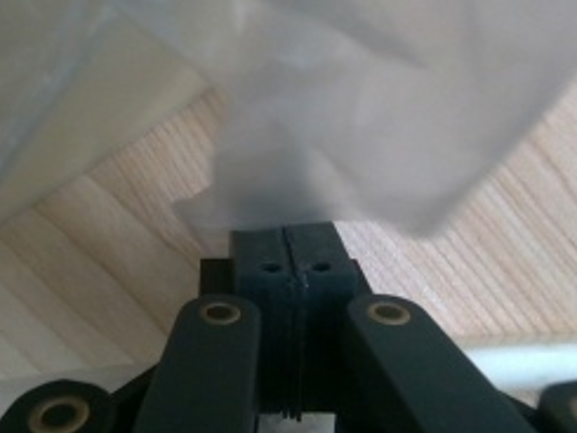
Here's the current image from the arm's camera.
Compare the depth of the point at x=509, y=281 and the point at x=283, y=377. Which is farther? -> point at x=509, y=281
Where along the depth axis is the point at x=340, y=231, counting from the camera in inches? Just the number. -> 4.0
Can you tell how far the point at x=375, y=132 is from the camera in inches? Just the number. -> 4.6
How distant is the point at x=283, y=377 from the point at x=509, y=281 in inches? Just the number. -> 2.8
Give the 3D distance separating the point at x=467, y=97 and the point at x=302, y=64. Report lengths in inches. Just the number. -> 1.5
